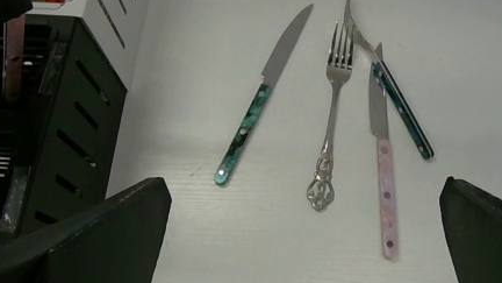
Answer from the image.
### To give the teal-handled knife at (288, 39) more sideways clearance from the pink-handled knife at (379, 108), which way should the teal-handled knife at (288, 39) be slid in the image, right or left?
left

### Moving leftward in the image from the teal-handled knife at (288, 39), is the gripper heading away from or toward the pink-handled knife at (379, 108)?
away from

